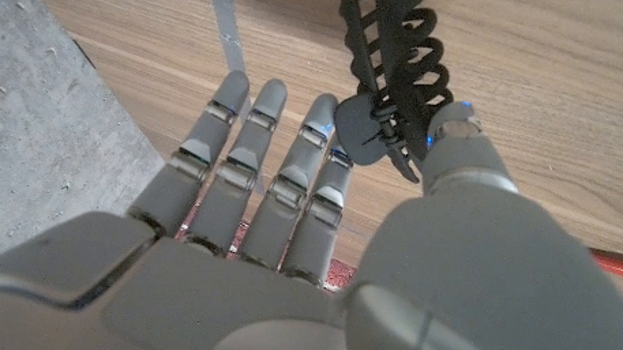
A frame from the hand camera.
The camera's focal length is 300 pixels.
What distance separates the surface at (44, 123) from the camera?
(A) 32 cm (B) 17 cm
(A) 32 cm
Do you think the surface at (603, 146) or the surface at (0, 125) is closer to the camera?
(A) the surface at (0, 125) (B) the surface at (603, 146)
(B) the surface at (603, 146)
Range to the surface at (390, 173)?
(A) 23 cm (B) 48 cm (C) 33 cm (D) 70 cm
(C) 33 cm
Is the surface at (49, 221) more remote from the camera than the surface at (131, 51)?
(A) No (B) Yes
(B) Yes
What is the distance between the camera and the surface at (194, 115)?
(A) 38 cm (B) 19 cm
(A) 38 cm
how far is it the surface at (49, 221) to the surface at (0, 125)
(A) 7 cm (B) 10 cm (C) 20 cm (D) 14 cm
(D) 14 cm
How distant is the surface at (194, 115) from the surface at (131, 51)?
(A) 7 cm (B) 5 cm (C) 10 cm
(C) 10 cm
